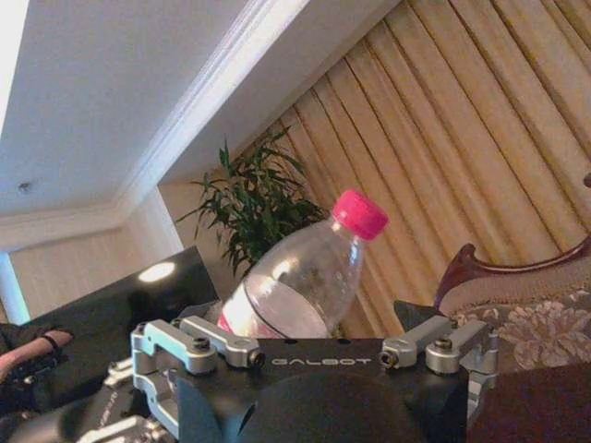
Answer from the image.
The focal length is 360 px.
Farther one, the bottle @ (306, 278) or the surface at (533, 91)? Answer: The surface at (533, 91)
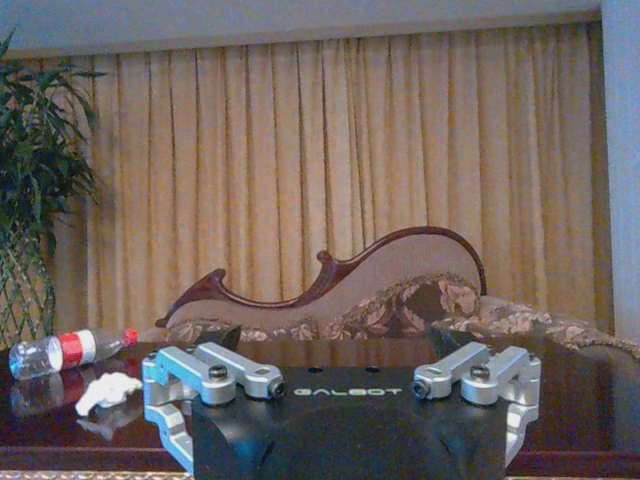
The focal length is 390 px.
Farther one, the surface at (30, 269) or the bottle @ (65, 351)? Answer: The surface at (30, 269)
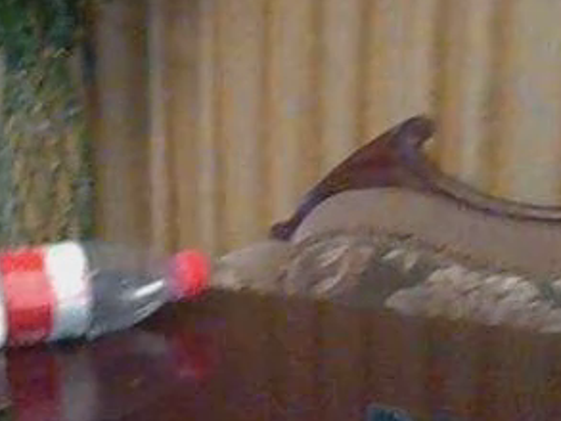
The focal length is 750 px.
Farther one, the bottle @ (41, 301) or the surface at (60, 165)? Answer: The surface at (60, 165)
